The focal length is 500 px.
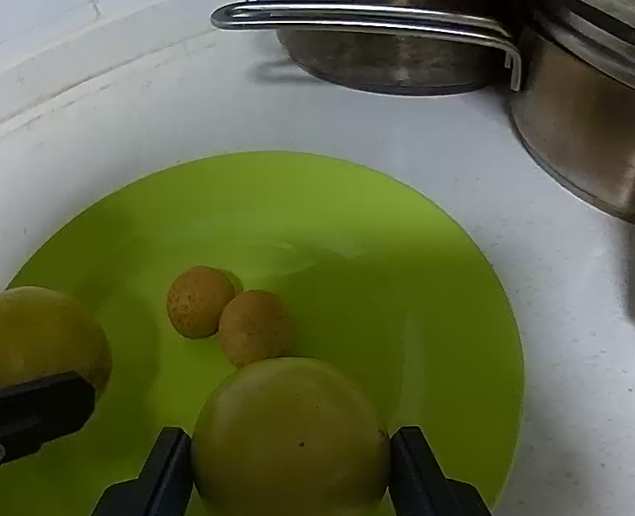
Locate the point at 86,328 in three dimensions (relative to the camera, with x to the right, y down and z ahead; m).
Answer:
(-0.071, 0.021, 0.142)

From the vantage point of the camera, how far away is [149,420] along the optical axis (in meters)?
0.172

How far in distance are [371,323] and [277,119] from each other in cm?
16.1

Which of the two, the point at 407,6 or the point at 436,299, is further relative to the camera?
the point at 407,6

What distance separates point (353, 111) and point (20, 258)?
213mm

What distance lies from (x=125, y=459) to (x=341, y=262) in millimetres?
117

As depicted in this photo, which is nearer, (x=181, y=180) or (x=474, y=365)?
(x=474, y=365)

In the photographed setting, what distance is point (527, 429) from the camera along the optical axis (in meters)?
0.164

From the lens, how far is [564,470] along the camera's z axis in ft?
0.497

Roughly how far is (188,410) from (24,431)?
0.076m

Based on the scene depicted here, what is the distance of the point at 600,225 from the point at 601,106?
61mm

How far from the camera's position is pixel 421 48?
0.908ft

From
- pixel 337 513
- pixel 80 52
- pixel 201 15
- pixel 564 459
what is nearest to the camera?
pixel 337 513

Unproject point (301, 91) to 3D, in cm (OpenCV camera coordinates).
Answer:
(-0.9, -11.0, 32.1)

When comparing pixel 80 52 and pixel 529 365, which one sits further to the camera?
pixel 80 52

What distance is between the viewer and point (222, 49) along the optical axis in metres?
0.379

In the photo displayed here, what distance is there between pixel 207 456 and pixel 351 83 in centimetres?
26.9

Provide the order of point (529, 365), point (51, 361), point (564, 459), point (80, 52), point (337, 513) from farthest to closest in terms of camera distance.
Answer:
point (80, 52)
point (529, 365)
point (564, 459)
point (51, 361)
point (337, 513)

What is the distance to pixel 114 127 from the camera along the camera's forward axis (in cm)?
31.8

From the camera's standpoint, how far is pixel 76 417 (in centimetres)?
12.5

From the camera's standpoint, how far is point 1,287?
0.755 ft

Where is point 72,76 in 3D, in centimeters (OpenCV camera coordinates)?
(-20.1, -15.6, 36.6)

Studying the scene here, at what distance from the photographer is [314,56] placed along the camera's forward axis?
0.314m
